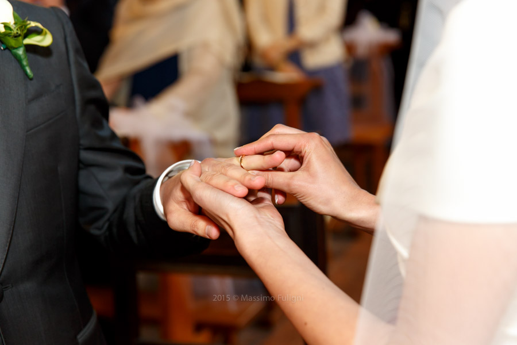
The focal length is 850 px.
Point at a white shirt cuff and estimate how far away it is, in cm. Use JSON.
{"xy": [165, 178], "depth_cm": 113.8}
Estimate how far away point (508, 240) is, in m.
0.77
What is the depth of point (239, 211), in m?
0.93
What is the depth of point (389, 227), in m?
0.85
